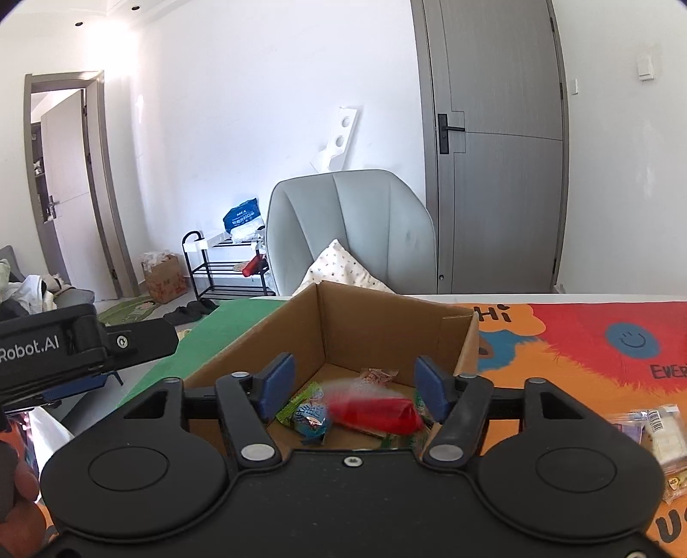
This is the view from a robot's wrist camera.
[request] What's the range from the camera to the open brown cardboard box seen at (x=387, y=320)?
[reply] 27.9cm
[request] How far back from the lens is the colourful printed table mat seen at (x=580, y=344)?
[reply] 32.3cm
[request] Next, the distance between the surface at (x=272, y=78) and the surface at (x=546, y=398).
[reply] 206.3cm
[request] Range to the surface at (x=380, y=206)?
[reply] 88.2cm
